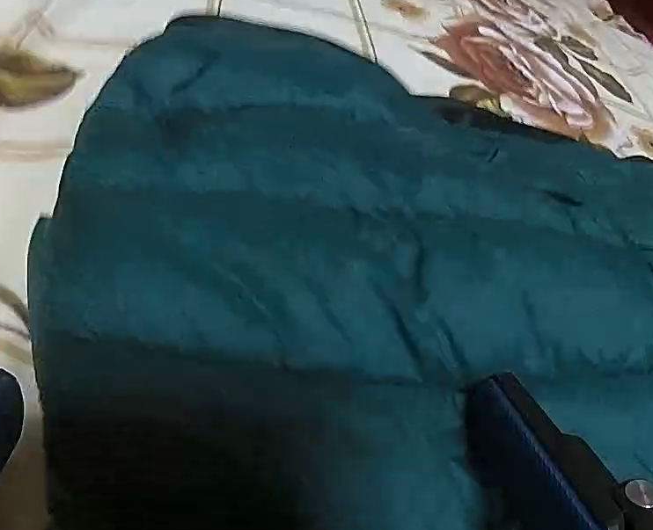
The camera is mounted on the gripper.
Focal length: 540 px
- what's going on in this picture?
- a gripper is reaching over a folded, padded teal item lying on a flowery covering.
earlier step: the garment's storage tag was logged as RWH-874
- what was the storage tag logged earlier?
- RWH-874
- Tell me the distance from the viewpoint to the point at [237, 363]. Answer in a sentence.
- The z-distance from the camera to the point at [237, 363] is 4.2 inches.
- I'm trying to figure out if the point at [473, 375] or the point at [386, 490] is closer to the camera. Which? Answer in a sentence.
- Between the point at [473, 375] and the point at [386, 490], the one that comes first in depth is the point at [386, 490].
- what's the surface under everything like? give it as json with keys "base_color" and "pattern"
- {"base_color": "cream", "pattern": "floral"}
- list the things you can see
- puffy teal fabric item, flowery cloth, gripper fingers
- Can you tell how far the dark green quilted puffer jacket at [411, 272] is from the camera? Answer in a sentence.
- From the lens, the dark green quilted puffer jacket at [411, 272] is about 4.9 inches away.
